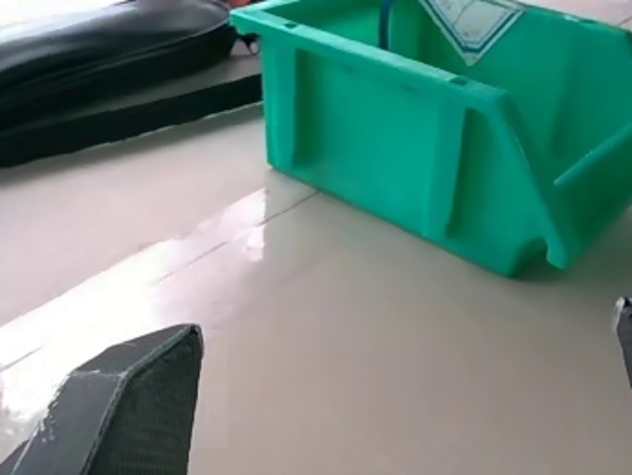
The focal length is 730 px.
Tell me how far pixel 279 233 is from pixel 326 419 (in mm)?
121

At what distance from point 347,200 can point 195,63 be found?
172mm

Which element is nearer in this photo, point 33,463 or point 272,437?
point 33,463

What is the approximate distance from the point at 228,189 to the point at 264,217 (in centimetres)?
3.4

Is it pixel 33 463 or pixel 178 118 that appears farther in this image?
pixel 178 118

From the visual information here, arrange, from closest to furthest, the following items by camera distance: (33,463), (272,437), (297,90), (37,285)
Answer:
(33,463) < (272,437) < (37,285) < (297,90)

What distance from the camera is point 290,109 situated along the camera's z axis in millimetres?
360

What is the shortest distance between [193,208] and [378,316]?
121mm

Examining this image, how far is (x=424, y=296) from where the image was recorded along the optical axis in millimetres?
295

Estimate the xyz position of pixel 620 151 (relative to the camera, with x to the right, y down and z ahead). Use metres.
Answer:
(0.135, -0.038, 0.318)

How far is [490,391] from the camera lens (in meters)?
0.25

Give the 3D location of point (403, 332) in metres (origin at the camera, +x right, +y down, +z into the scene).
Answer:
(0.034, 0.037, 0.275)

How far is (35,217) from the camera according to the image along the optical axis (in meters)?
0.35

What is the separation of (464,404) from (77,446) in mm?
192

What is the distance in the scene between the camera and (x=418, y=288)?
29.9 cm

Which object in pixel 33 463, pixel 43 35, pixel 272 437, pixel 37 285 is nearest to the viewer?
pixel 33 463

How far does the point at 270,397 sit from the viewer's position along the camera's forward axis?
0.24 metres

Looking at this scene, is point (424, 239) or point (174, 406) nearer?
point (174, 406)

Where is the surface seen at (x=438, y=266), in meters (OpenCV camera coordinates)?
(0.054, 0.013, 0.314)

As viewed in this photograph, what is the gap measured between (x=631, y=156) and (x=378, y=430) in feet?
0.60

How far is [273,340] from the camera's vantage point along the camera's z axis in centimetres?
27.1

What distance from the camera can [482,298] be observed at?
0.29m

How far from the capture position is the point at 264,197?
36.7 centimetres
